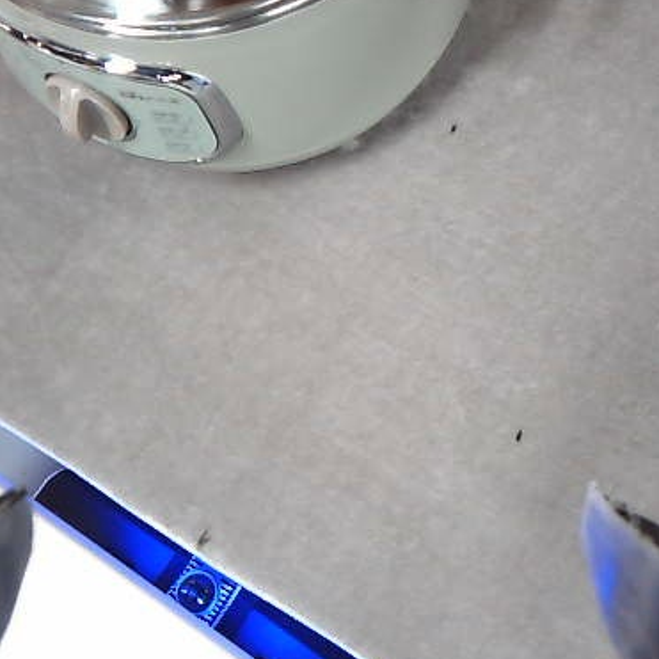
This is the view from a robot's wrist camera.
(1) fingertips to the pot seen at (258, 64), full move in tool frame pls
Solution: left by 0.026 metres, then up by 0.065 metres, then forward by 0.228 metres
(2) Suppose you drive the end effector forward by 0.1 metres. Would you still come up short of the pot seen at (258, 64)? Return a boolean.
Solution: true
